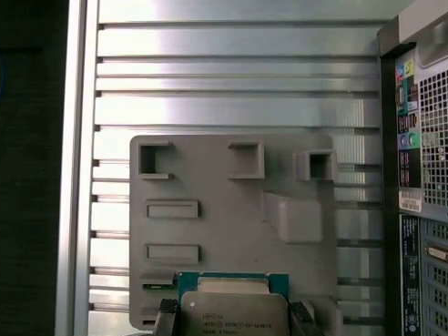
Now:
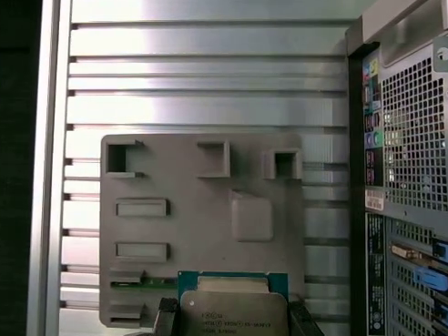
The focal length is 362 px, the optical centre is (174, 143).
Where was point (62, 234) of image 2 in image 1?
[90, 236]
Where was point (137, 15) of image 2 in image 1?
[166, 16]
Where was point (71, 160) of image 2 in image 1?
[98, 161]
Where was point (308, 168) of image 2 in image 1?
[339, 169]
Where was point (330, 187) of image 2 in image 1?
[362, 188]
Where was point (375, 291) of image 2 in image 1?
[410, 293]
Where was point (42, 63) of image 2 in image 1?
[69, 63]
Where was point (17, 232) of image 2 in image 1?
[26, 233]
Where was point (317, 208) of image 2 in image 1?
[348, 209]
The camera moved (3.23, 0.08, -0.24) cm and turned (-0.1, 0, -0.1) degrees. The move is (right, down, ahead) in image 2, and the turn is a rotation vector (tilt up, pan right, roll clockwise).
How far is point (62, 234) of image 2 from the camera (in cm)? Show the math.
In image 1: (90, 236)
Lens distortion: small
Without the rotation = (90, 236) rotated by (0.1, 0, 0.1) degrees = (90, 235)
Shift in x = 90 − 62 = 28 px
Pixels from centre = 90 − 174 = -84 px
Depth = (focal length × move right − pixels from centre × move ahead) / shift = (362 × 3.23 − (-84) × (-0.24)) / 28 = (1169.26 − 20.16) / 28 = 1149.1 / 28 = 41.0 cm
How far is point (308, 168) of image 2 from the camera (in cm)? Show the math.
In image 1: (339, 169)
Lens distortion: small
Without the rotation = (339, 169) rotated by (0.1, 0, 0.1) degrees = (339, 169)
Shift in x = 339 − 308 = 31 px
Pixels from centre = 339 − 174 = 165 px
Depth = (focal length × move right − pixels from centre × move ahead) / shift = (362 × 3.23 − 165 × (-0.24)) / 31 = (1169.26 − (-39.6)) / 31 = 1208.86 / 31 = 39.0 cm
